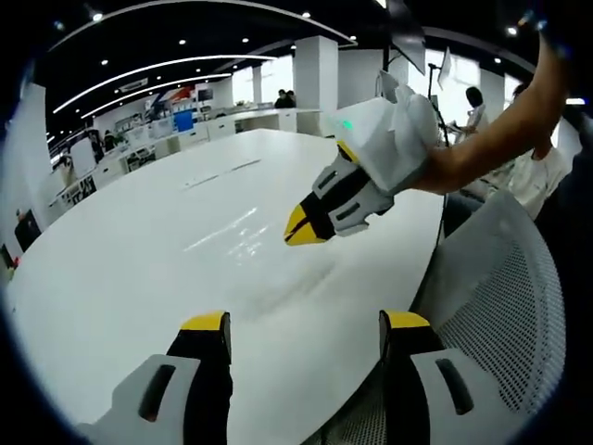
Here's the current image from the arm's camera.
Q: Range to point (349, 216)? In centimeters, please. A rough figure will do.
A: Its depth is about 19 cm.
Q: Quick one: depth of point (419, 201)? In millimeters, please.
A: Roughly 429 mm from the viewpoint.
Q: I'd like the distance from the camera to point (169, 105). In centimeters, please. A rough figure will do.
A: 403 cm.
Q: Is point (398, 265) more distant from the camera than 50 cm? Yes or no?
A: no
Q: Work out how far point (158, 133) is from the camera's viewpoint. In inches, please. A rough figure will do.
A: Around 72 in.
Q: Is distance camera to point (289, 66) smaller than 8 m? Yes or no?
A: yes
